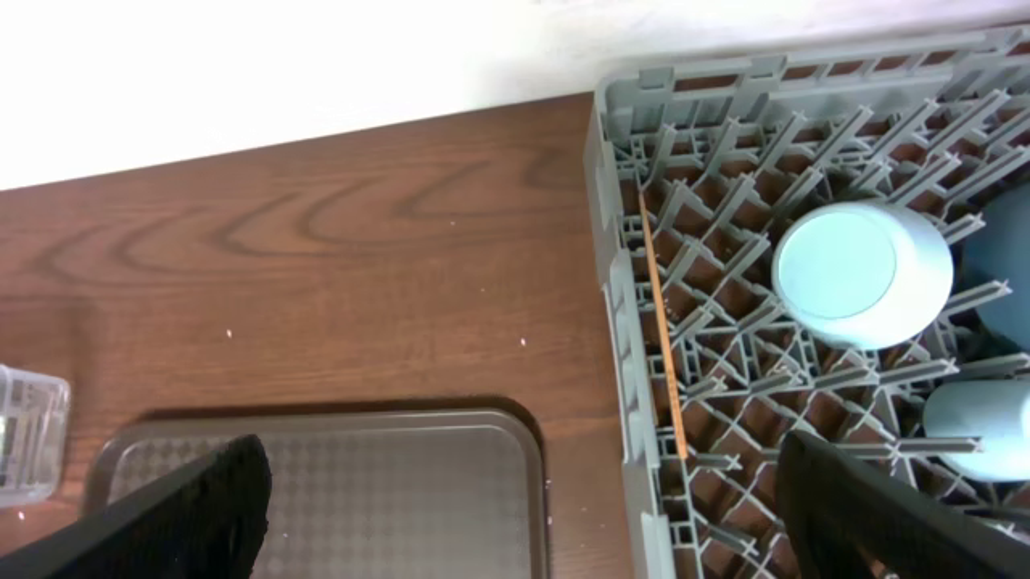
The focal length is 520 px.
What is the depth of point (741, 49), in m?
0.516
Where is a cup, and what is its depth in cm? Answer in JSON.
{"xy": [974, 422], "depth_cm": 36.4}
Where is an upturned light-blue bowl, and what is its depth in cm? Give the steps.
Location: (845, 272)
Edge pixels: (862, 201), (862, 349)
Apparent size = 349 - 201 = 148 px
True size ~ 11.0 cm
Distance = focal length * true size / apparent size = 520 * 11.0 / 148 = 38.6 cm
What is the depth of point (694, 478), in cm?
42.8
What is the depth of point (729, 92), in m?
0.460
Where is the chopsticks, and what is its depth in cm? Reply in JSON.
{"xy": [663, 328], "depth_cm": 45.2}
